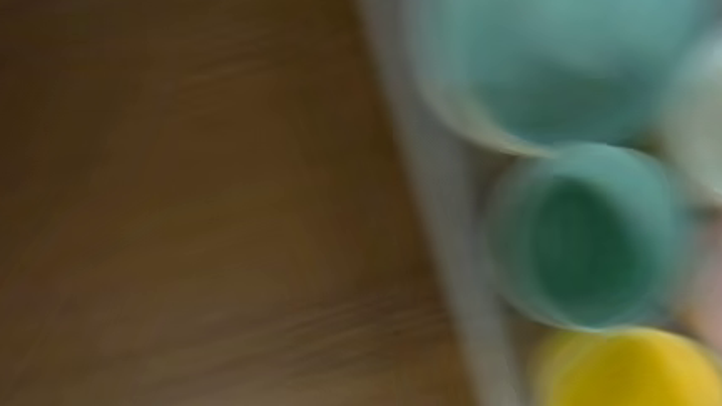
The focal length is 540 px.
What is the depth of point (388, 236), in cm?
32.1
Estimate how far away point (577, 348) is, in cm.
24.7
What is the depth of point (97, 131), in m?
0.339
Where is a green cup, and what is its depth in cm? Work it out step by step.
Position in the image: (602, 181)
Edge pixels: (588, 144), (588, 328)
Size in the image = 328 − 144 = 184 px
Actual size ≈ 8.3 cm
Distance = focal length × actual size / size in the image = 540 × 8.3 / 184 = 24.4 cm
